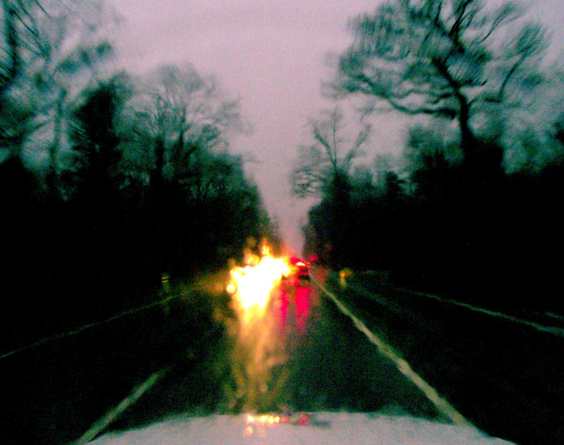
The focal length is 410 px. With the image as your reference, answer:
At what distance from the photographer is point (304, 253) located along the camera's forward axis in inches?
911

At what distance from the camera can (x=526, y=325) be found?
9.22m

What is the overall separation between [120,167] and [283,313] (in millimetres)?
17483

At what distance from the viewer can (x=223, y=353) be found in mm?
6661

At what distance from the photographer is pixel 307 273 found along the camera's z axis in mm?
22966

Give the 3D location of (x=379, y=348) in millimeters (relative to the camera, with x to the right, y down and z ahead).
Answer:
(1675, 2145, 6972)

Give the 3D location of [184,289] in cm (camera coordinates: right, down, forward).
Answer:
(-539, 372, 2285)

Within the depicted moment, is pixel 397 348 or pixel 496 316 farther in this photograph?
pixel 496 316

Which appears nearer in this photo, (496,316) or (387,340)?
(387,340)

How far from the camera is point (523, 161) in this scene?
1195 inches

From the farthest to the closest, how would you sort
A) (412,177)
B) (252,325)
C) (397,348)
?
(412,177), (252,325), (397,348)

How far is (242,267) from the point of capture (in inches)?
1556

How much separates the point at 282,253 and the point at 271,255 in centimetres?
62

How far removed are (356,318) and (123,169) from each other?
26320 millimetres

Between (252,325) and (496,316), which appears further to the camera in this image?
(496,316)

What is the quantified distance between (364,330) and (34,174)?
24.8m

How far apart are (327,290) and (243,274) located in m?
22.0

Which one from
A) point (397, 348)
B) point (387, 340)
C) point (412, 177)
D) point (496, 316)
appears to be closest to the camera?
point (397, 348)

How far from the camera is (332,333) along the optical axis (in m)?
8.12

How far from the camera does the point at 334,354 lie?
21.2 feet

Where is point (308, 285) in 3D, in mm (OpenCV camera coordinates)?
(1470, 3522, 22860)

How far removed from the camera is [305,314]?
74.4 ft

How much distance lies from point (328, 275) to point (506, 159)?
11429mm
